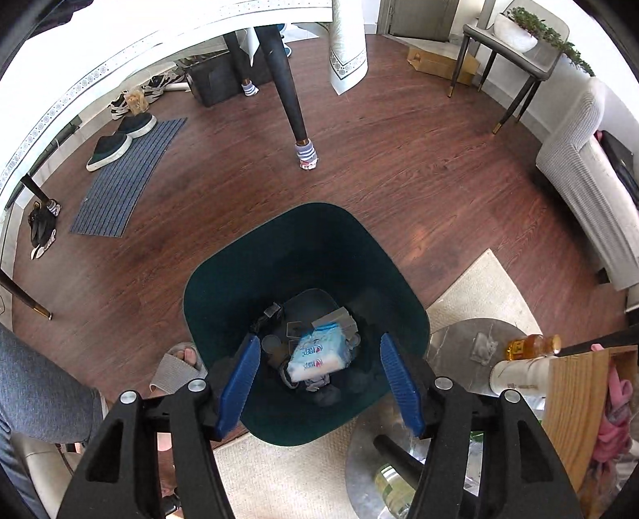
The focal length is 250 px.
The surface at 144,223 and the surface at 332,138: distance, in meters?
Answer:
0.640 m
does the camera sit more than 0.3 m from the surface at 277,148
Answer:
yep
How far into the scene is the surface at 342,319, counting from the camera, in meters?
Answer:
0.471 m
Find the depth of the surface at 292,415. Give it in meters.
Answer:
0.291 m
